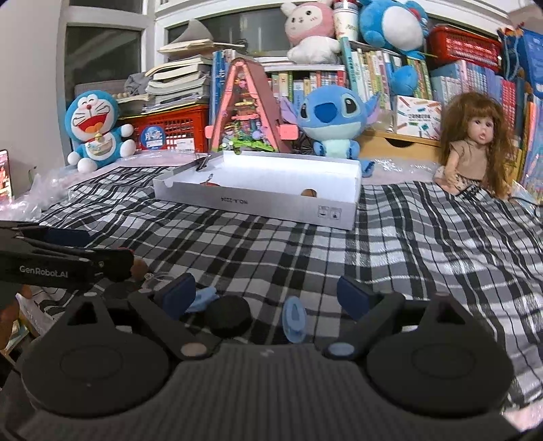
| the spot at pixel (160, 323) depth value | 6.5 cm |
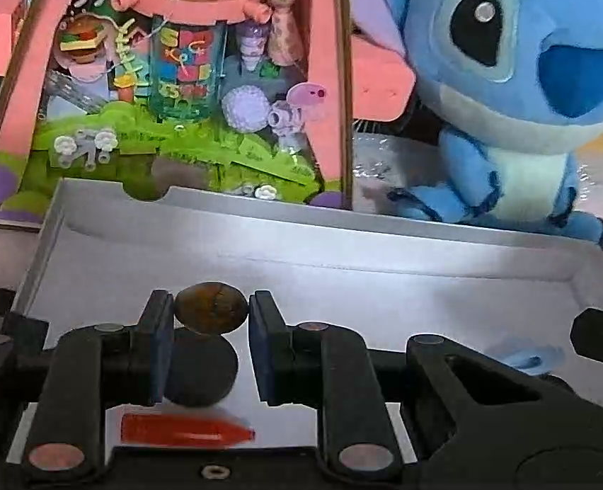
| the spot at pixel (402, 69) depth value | 24.6 cm |
